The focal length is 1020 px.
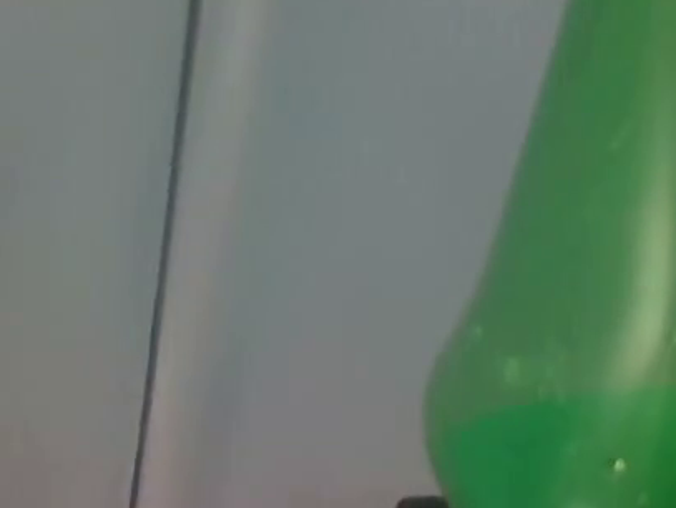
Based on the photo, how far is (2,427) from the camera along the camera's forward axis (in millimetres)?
317

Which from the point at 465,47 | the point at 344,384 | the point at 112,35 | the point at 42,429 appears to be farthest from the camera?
the point at 344,384

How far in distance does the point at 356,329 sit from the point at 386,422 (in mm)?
61

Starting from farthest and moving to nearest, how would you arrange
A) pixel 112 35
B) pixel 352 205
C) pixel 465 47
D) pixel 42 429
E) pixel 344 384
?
pixel 344 384, pixel 42 429, pixel 352 205, pixel 465 47, pixel 112 35

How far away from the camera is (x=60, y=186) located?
27.6cm

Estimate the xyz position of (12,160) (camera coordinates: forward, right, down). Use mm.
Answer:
(268, -87, -25)

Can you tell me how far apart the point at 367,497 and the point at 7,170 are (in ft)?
0.72

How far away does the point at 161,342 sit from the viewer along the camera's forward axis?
0.32m

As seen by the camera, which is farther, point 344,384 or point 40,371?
point 344,384

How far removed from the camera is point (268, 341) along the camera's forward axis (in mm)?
332

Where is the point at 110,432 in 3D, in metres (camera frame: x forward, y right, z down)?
(0.338, -0.077, 0.060)

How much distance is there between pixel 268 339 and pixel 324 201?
0.189ft

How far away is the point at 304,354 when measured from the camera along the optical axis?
342mm

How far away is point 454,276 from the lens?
340mm

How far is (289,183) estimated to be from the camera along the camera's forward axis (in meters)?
0.29

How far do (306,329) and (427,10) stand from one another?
0.11 metres

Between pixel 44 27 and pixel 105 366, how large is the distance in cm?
11.3

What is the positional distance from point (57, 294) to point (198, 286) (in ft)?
0.14

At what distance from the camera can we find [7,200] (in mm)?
273

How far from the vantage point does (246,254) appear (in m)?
0.30

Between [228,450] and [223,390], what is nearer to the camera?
[223,390]

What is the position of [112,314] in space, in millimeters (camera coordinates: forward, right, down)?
(304, -68, 18)
